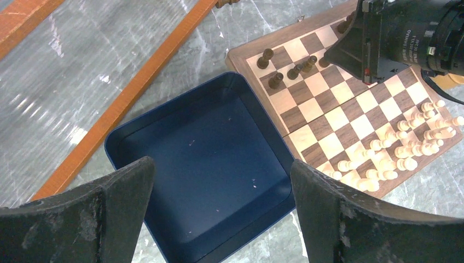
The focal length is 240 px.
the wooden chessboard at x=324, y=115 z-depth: 13.5 inches
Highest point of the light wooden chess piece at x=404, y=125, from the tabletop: 1.4 inches
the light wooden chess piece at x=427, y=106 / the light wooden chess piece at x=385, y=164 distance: 5.0 inches
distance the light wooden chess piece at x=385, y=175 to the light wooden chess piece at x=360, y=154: 1.6 inches
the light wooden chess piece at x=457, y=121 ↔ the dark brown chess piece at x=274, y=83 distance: 11.0 inches
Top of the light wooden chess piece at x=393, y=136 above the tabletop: 1.9 inches
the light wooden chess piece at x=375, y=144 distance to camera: 13.3 inches
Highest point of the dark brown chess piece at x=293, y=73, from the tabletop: 1.4 inches
